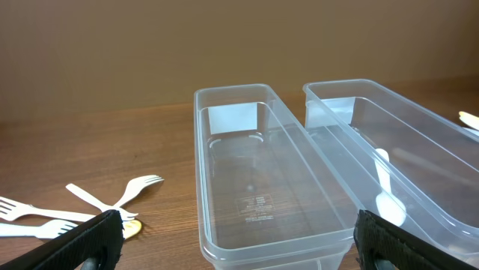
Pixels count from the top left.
### how far do the fingers have to go forward to get to the white fork at (55, 227)
In centimeters, please.
14.0

### For the next grasp on the white spoon at (391, 208), shift left or shift right?
right

### how much sideways and how much vertical for the gripper to target the white fork at (55, 227)
In centimeters, please.
22.1 to the left, 15.4 down

